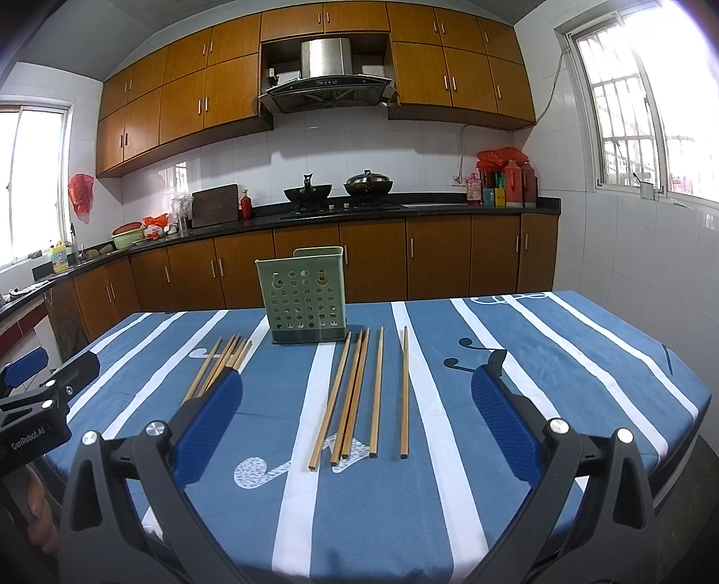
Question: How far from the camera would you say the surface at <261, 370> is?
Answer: 0.37 m

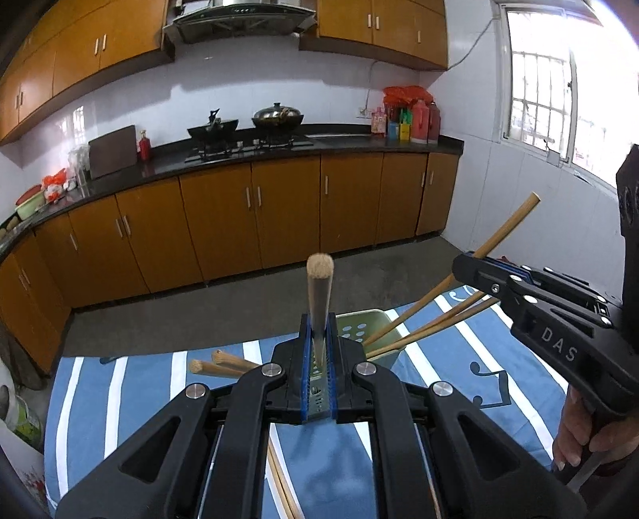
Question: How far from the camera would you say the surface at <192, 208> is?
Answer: 1.15 m

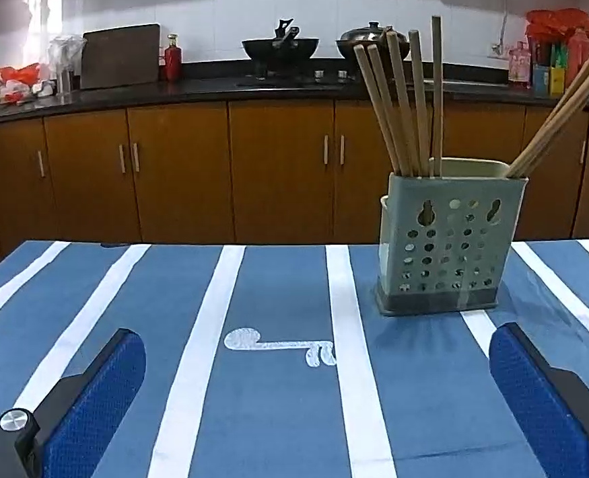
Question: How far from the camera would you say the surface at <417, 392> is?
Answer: 0.30 m

